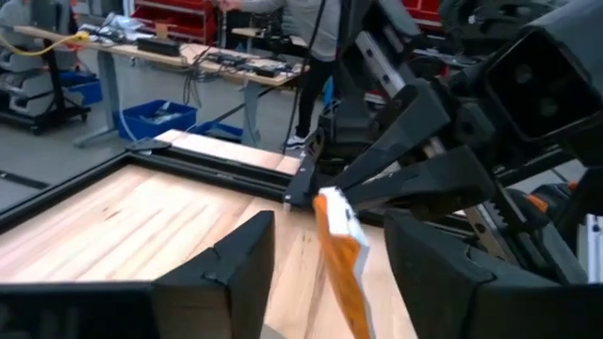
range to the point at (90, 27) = 205.9 centimetres.
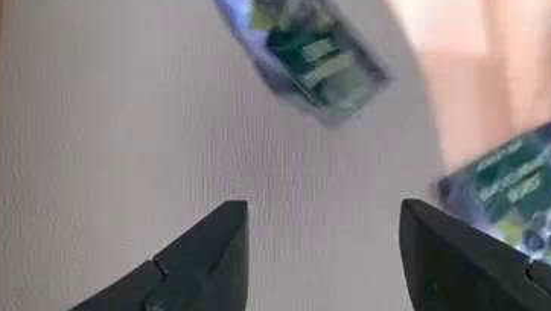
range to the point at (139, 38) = 20.7 centimetres.
